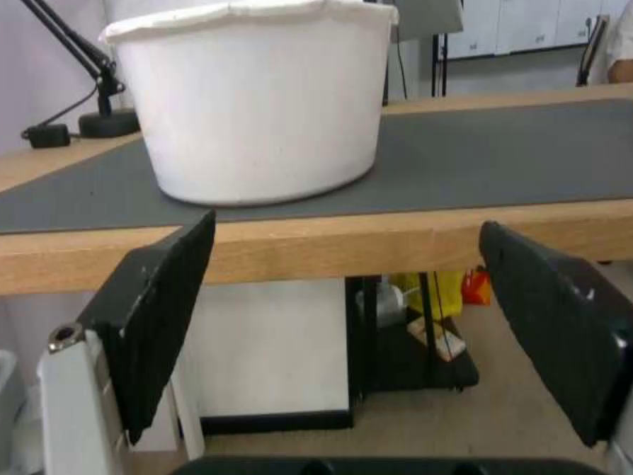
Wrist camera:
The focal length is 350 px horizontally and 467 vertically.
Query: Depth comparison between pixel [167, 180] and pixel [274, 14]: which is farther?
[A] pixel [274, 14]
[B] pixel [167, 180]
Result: B
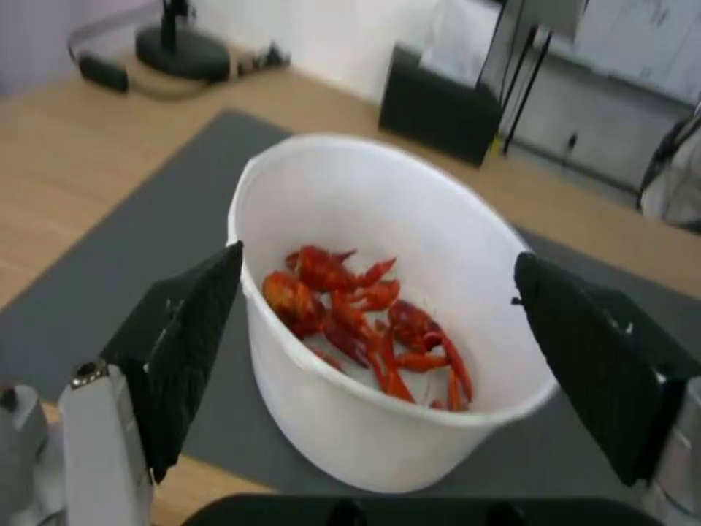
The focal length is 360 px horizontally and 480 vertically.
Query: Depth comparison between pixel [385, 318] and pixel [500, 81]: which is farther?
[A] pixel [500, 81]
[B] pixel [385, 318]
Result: A
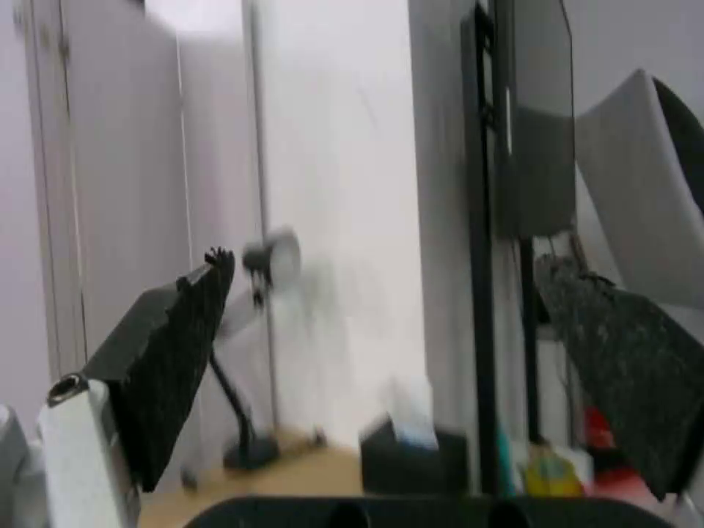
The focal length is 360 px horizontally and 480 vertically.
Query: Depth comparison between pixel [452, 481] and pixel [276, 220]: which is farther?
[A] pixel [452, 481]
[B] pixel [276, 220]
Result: B
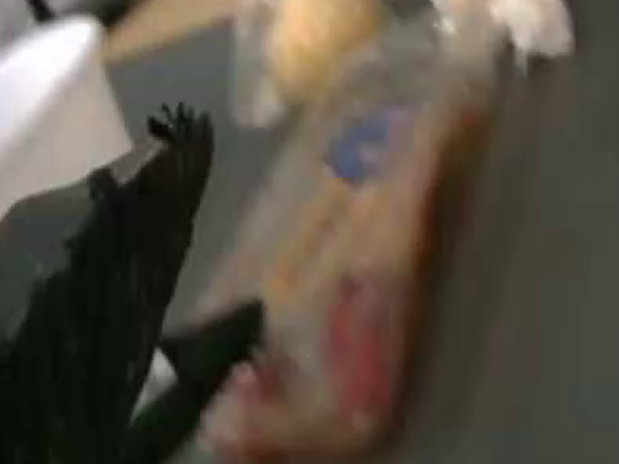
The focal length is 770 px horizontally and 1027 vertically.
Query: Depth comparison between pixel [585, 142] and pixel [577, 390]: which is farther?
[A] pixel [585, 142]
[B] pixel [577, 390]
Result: A
